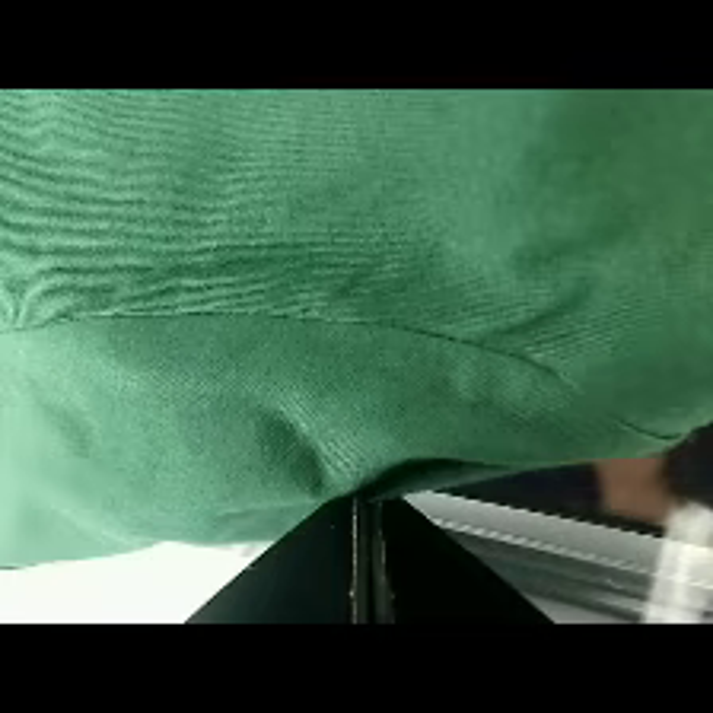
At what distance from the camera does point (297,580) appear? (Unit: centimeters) approx. 11.1 cm
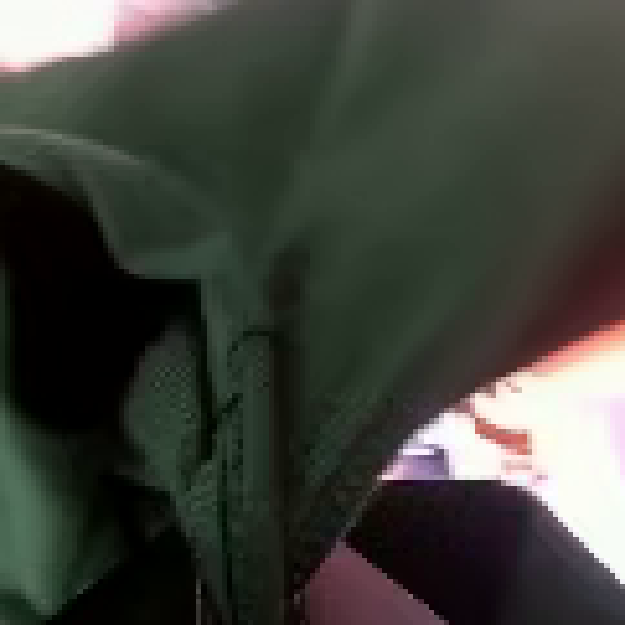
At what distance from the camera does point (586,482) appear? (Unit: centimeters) approx. 28.0 cm
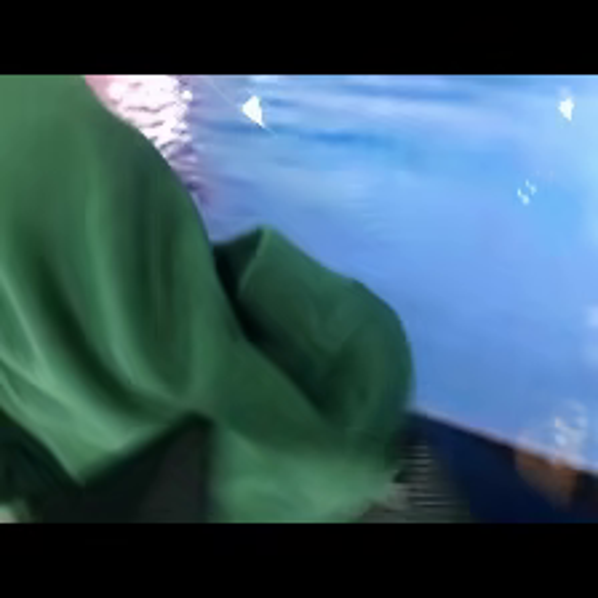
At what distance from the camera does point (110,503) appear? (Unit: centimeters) approx. 10.4 cm
